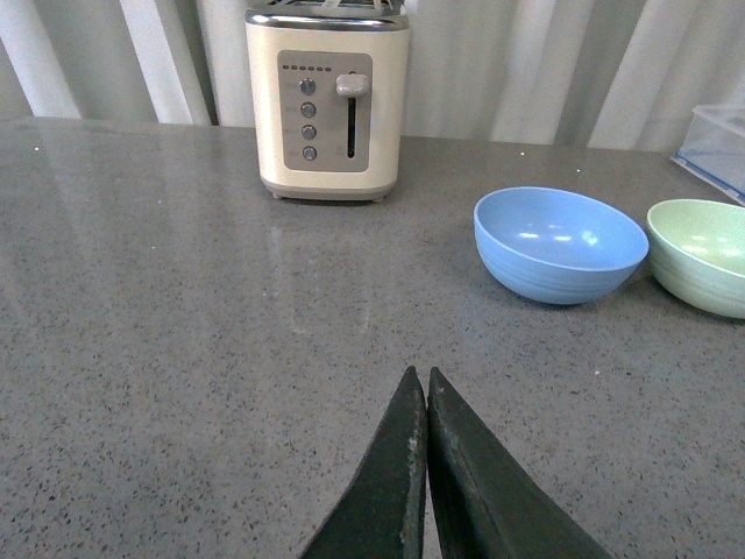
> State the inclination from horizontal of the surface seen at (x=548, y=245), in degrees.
20
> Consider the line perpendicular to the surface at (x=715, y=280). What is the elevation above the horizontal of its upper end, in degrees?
19
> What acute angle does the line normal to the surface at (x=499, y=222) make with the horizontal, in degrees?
25
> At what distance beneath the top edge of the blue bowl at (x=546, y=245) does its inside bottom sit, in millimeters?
45
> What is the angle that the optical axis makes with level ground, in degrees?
34
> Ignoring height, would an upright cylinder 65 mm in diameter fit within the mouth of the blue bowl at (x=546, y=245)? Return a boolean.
True
